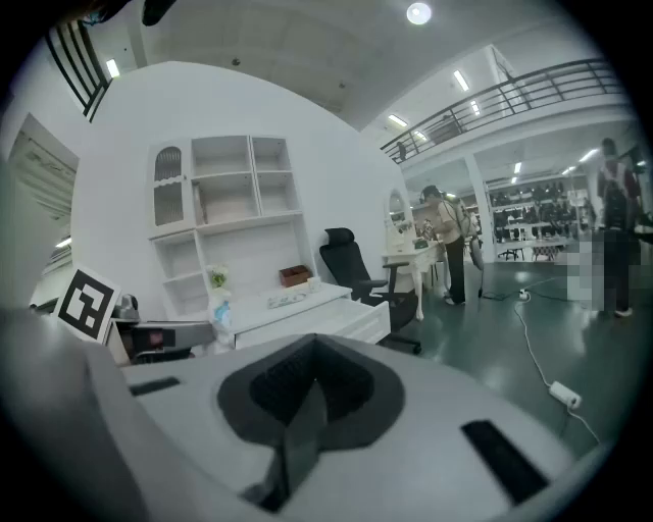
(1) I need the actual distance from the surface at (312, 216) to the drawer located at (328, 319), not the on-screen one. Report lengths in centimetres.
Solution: 87.9
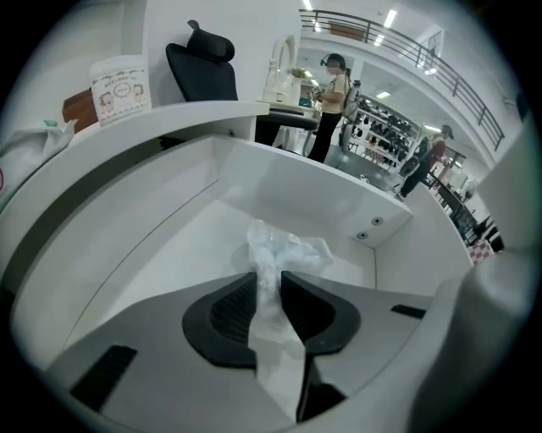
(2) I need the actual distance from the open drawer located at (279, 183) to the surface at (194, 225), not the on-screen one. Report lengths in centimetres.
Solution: 12.2
